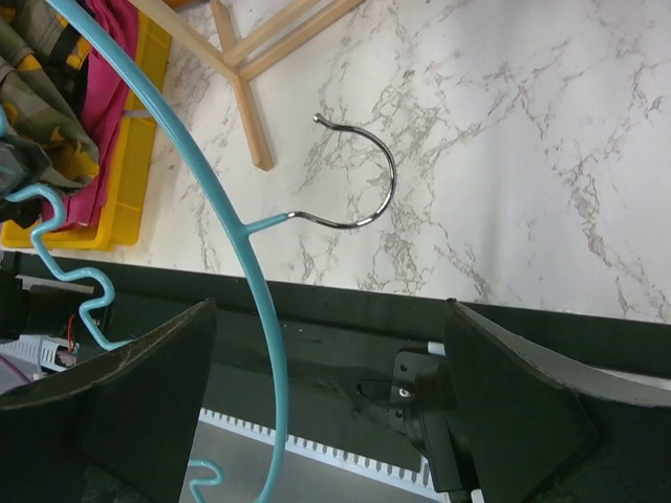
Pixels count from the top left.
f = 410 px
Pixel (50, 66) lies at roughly 46.9 centimeters from the camera.
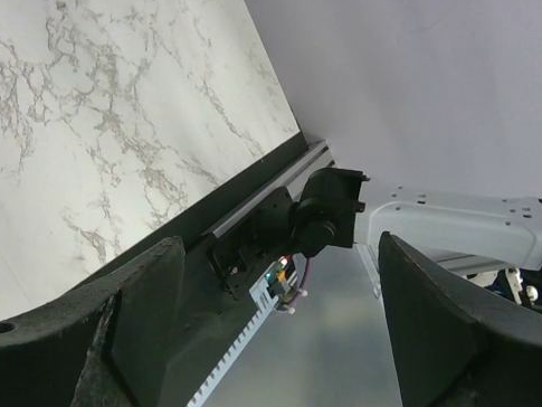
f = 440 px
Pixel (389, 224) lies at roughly 45.8 centimeters from the camera.
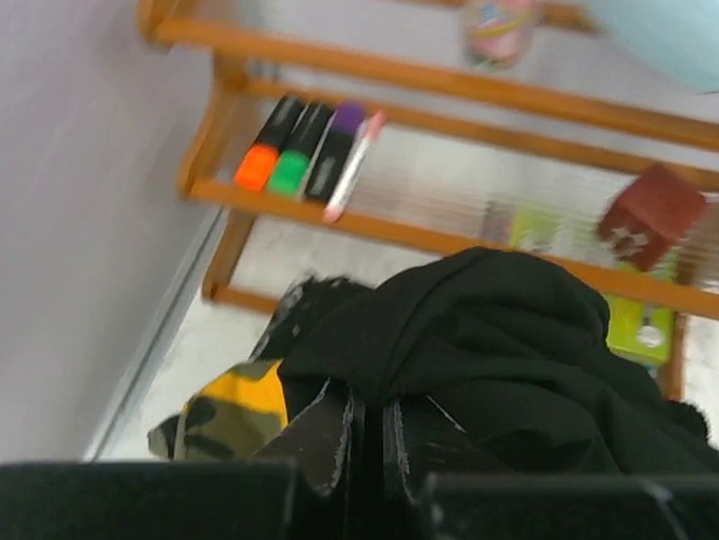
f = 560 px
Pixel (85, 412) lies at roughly 56.8 centimeters from the camera.
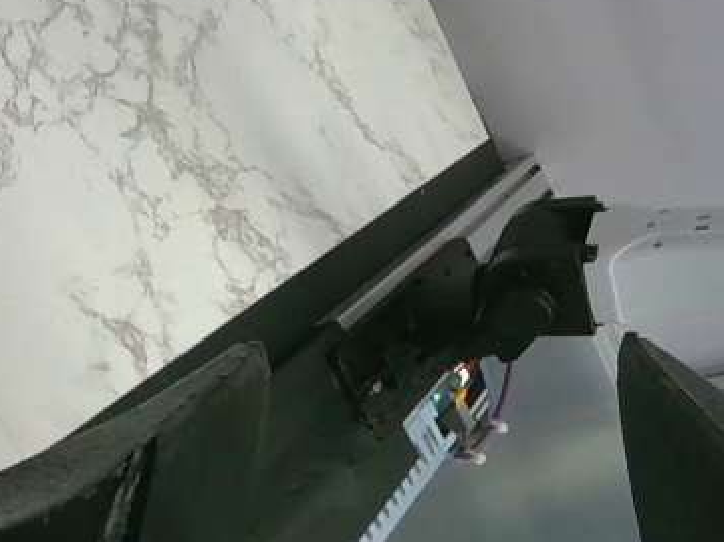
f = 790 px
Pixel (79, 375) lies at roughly 37.3 centimeters from the camera.
